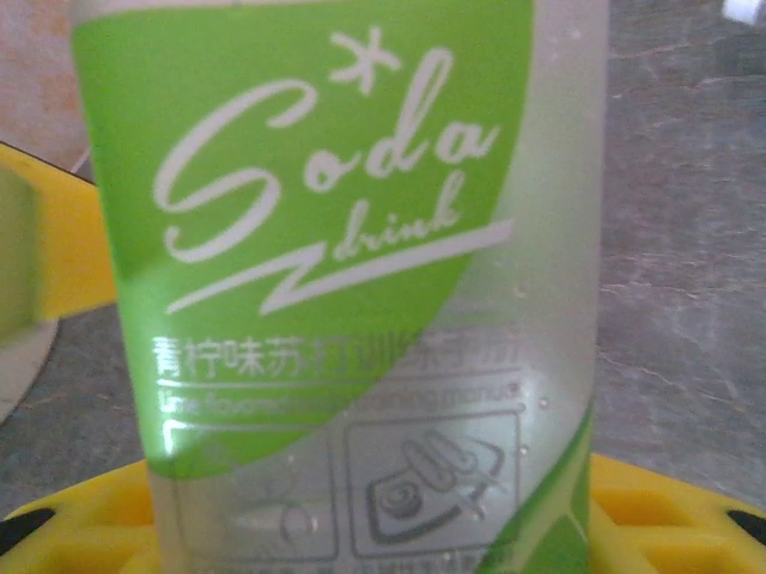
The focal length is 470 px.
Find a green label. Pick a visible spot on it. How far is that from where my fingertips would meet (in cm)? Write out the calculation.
Where the fingertips would meet: pixel (389, 458), depth ≈ 9.3 cm
Green label: pixel (302, 158), depth ≈ 4.8 cm
Ahead = object depth - fingertip depth = 4.8 - 9.3 = -4.5 cm
Right of the fingertips ≈ -0.9 cm
Down from the fingertips ≈ -4.8 cm
Straight-line distance = √(ahead² + right² + down²) = √((-4.5)² + (-0.9)² + (-4.8)²) = 6.6 cm
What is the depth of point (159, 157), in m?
0.048
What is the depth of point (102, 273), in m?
0.130
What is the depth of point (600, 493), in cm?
6.9
